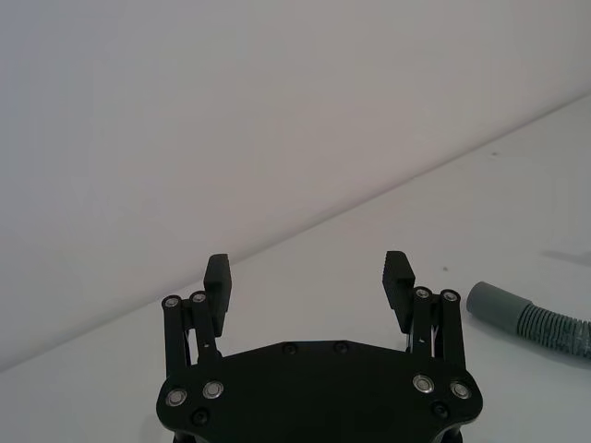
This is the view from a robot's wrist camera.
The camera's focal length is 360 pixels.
The spot at column 281, row 51 sits 0.395 m from the camera.
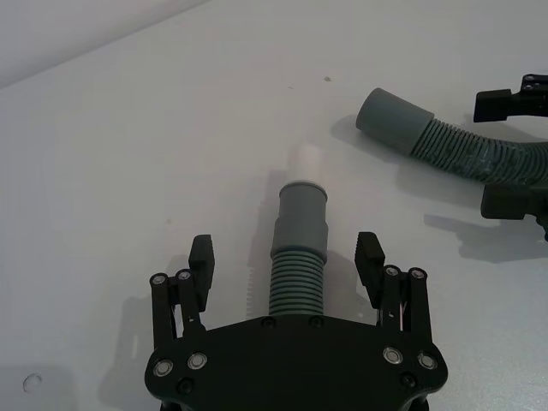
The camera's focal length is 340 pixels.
The spot at column 99, row 321 sits 0.156 m from the camera.
